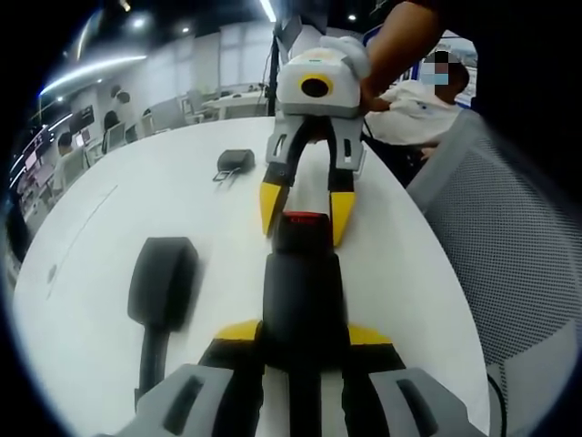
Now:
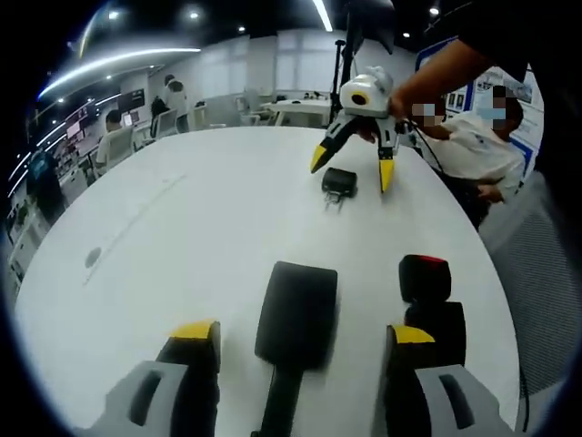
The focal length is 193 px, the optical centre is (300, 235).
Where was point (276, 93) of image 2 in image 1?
[221, 89]
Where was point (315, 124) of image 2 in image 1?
[260, 115]
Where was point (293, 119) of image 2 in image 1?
[235, 113]
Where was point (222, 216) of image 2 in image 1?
[136, 214]
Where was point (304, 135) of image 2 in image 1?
[228, 126]
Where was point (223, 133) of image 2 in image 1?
[157, 138]
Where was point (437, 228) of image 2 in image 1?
hidden
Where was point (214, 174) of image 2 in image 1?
[139, 179]
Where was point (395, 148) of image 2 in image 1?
moved
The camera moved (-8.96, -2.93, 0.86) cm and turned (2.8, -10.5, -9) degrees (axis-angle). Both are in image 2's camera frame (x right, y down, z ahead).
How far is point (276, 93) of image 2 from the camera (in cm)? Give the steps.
Same point in image 1: (221, 89)
Lens distortion: too large to triangulate
Depth: about 333.8 cm
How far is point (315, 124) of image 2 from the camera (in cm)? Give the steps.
Same point in image 1: (260, 115)
Lens distortion: too large to triangulate
Depth: about 259.5 cm
